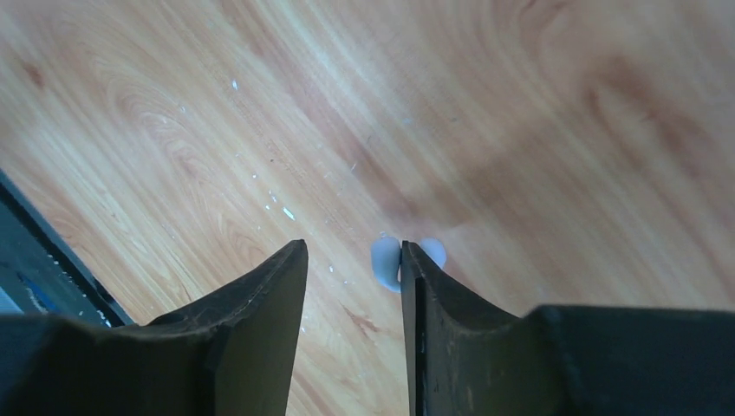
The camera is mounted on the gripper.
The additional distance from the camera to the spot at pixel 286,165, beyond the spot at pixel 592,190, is 0.050 m.
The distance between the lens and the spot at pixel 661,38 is 0.116 m.
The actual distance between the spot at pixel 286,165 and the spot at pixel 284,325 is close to 0.102 m.
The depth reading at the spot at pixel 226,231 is 0.226 m.
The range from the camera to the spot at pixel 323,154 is 0.179 m.
